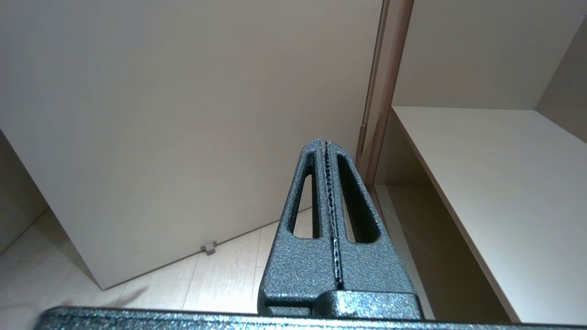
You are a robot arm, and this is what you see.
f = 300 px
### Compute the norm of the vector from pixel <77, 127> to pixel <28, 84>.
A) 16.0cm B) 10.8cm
B)

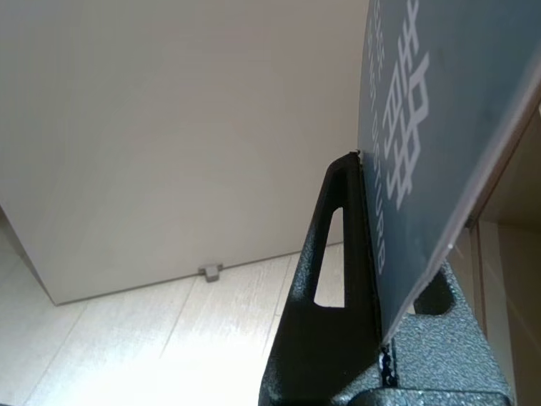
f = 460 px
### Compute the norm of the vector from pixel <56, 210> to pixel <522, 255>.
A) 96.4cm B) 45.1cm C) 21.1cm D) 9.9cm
A)

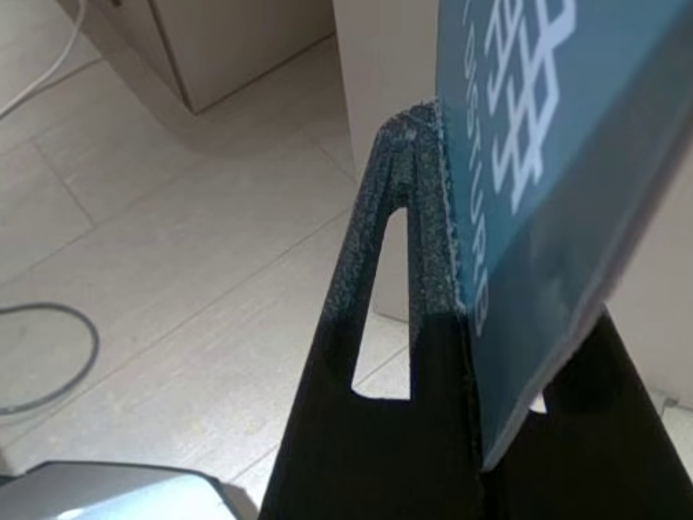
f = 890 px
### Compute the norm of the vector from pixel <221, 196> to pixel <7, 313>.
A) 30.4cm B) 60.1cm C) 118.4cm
A)

